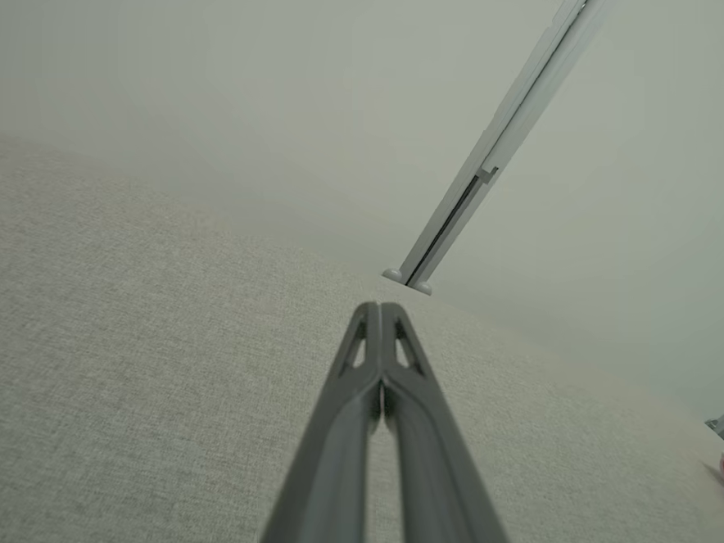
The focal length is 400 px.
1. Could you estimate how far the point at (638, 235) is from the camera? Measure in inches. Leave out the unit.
30.6
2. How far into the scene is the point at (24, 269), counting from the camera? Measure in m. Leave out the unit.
0.240
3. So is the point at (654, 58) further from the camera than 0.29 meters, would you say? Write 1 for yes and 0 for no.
1
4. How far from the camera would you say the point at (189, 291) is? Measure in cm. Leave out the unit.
28.1
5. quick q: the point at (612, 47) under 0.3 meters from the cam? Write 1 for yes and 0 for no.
0
